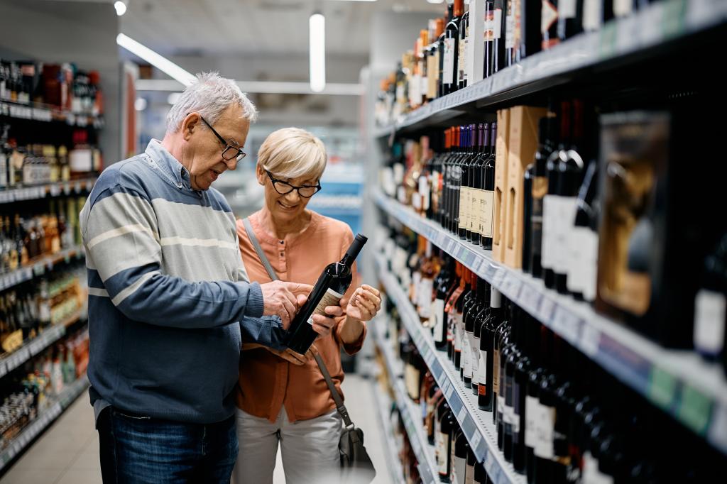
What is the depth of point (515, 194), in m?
1.492
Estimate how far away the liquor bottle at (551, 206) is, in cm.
124.7
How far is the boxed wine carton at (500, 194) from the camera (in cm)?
163.6
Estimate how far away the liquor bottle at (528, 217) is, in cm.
142.5
